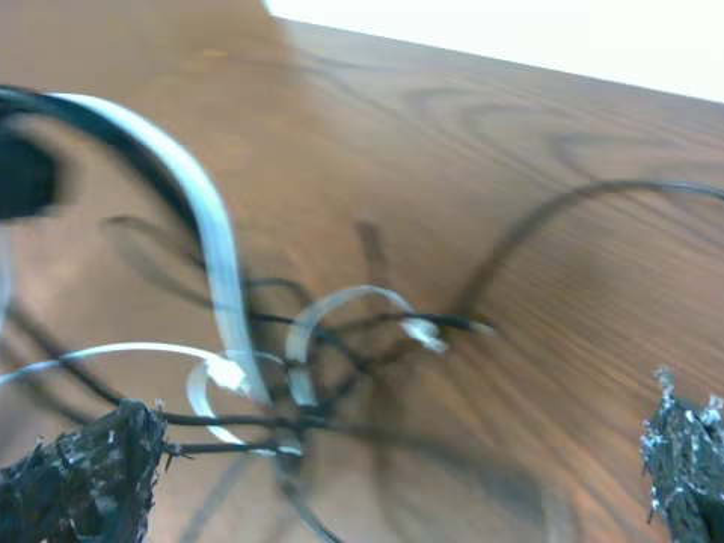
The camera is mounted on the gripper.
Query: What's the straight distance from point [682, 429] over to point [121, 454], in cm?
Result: 10 cm
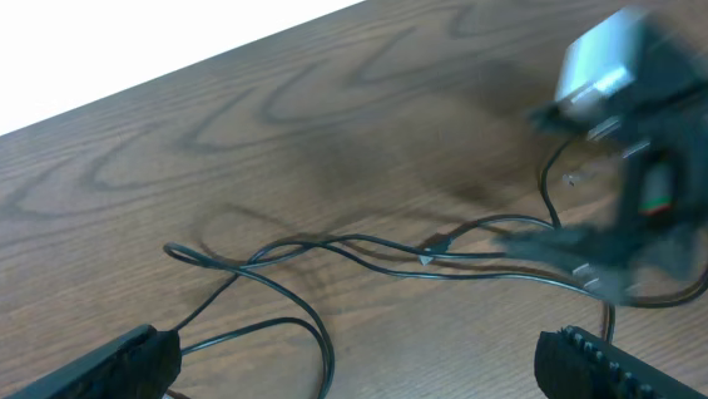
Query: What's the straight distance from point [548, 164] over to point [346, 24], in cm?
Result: 28 cm
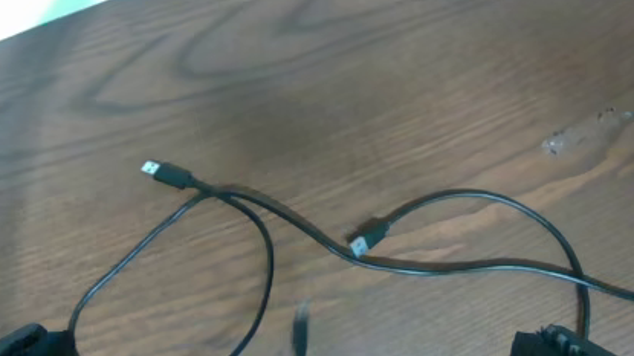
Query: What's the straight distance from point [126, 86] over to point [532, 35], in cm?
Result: 37 cm
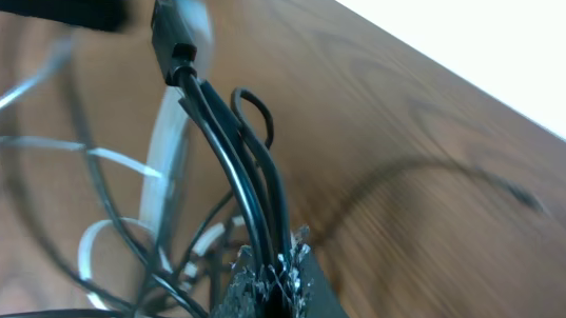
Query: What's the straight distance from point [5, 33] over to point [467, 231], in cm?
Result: 74 cm
